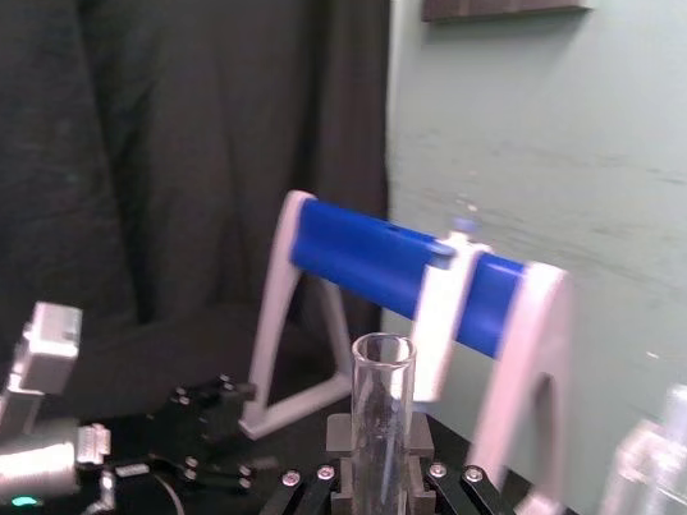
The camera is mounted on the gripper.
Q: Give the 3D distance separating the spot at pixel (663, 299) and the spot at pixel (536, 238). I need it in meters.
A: 0.192 m
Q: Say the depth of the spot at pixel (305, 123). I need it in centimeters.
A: 86.9 cm
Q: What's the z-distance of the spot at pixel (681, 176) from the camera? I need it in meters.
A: 0.613 m
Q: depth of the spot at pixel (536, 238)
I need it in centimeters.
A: 78.1 cm
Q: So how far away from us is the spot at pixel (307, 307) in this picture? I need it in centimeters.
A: 99.7 cm
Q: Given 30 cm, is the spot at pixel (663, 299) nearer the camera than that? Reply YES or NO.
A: NO
